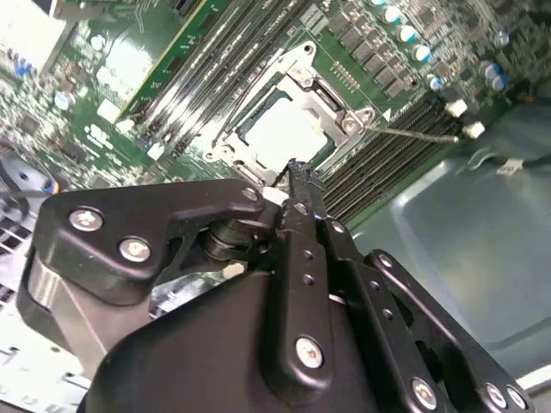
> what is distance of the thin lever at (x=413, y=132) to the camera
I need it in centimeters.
Looks like 22.3 centimeters.
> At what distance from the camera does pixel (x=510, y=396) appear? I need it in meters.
Its depth is about 0.081 meters.
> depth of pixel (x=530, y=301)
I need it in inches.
5.6 inches, roughly.
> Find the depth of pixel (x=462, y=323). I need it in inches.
Pixel (x=462, y=323) sits about 6.3 inches away.
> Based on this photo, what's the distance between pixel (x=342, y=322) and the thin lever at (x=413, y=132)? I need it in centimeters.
Just about 17.5 centimeters.
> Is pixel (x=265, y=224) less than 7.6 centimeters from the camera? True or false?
False
